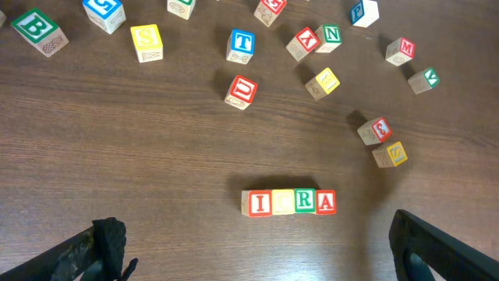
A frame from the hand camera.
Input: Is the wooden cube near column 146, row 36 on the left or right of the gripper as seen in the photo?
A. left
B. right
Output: A
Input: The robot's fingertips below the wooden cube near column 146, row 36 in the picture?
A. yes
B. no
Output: A
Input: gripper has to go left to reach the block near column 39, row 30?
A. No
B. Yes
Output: B
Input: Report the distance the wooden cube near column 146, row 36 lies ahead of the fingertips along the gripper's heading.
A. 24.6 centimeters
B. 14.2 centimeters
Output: A
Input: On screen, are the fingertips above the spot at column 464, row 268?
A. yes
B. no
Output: A
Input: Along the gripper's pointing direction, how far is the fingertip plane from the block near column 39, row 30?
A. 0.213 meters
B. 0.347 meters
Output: A
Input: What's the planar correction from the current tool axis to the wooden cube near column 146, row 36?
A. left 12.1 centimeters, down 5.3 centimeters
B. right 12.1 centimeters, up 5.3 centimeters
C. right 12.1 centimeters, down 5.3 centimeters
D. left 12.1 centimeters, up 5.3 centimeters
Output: D
